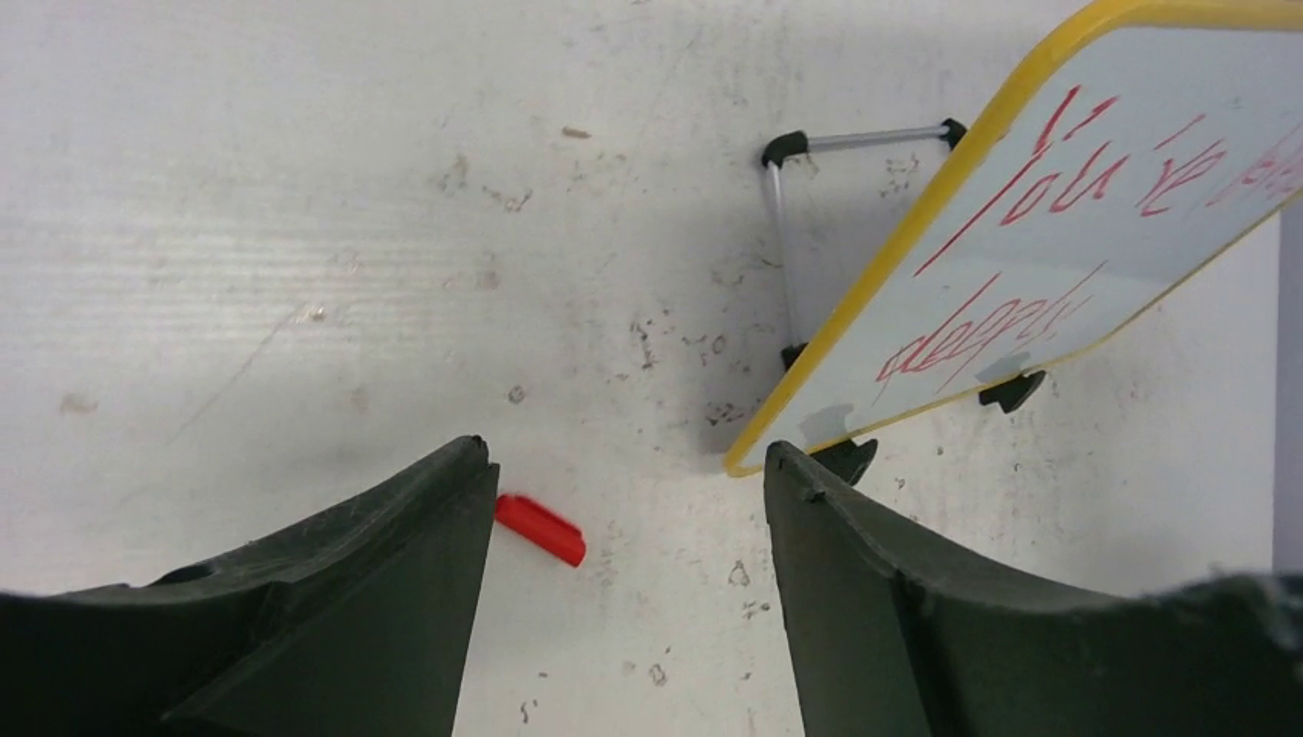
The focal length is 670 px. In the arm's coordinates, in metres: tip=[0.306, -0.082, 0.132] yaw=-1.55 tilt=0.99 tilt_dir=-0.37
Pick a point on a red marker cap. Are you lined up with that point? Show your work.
Red marker cap: pixel (530, 521)
Where the gripper would land if lowered straight down: (477, 418)
Offset right in the image ≈ 0.018 m
Offset up in the image ≈ -0.039 m
Image right, in the arm's axes = (cos(yaw), sin(yaw)) = (cos(-1.55), sin(-1.55)) = (0.021, -1.000)
Image up, in the arm's axes = (-sin(yaw), cos(yaw)) = (1.000, 0.021)
Move = offset right · image right + offset up · image up = 0.018 · (0.021, -1.000) + (-0.039) · (1.000, 0.021) = (-0.039, -0.019) m
Goal = tip + move = (0.306, -0.082) + (-0.039, -0.019) = (0.267, -0.101) m
Distance to move = √((-0.039)² + (-0.019)²) = 0.043 m
Lined up (within 0.02 m)? 0.043 ≥ 0.02, so no
